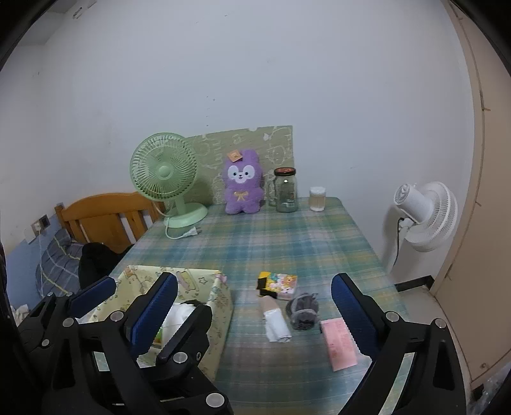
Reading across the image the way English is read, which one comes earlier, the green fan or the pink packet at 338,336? the green fan
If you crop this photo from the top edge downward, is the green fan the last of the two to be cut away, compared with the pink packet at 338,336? no
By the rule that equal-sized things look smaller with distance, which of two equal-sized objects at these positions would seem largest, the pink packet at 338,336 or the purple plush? the pink packet
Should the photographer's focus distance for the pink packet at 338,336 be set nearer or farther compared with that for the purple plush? nearer
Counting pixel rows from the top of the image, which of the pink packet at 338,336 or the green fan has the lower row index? the green fan
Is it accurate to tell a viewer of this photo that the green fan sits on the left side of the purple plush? yes
